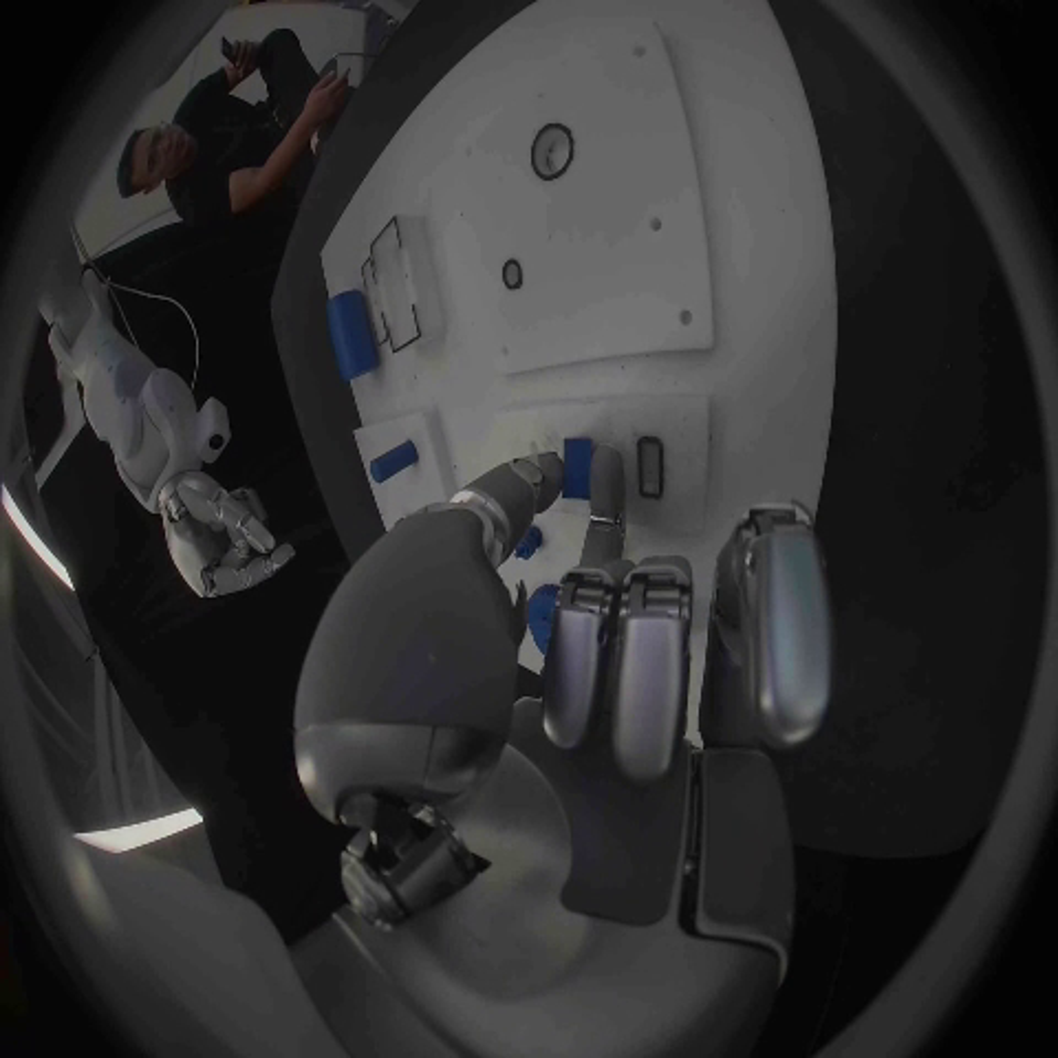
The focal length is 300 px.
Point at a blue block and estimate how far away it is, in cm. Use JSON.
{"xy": [347, 314], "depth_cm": 19.7}
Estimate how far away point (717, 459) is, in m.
0.118
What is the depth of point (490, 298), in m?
0.143
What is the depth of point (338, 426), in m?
0.377
